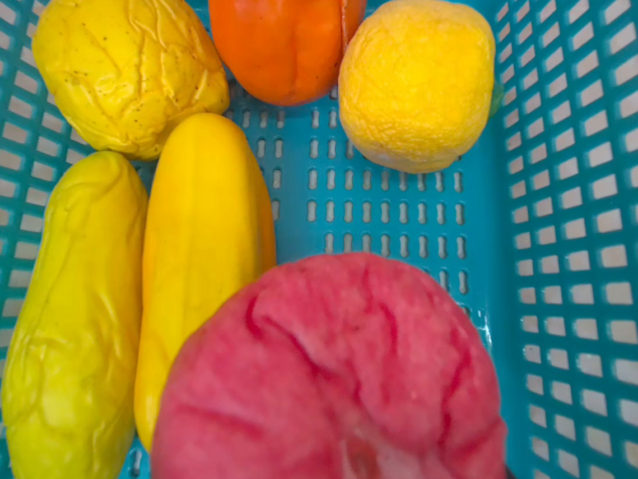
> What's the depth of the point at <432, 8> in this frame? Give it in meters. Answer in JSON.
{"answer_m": 0.127}
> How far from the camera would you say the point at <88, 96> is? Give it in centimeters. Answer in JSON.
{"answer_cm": 13.6}
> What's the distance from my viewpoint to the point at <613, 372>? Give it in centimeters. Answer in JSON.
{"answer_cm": 11.7}
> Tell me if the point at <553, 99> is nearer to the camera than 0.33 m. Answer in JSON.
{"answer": true}
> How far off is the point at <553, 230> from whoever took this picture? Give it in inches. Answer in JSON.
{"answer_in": 5.6}
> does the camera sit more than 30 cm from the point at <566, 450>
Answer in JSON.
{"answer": false}
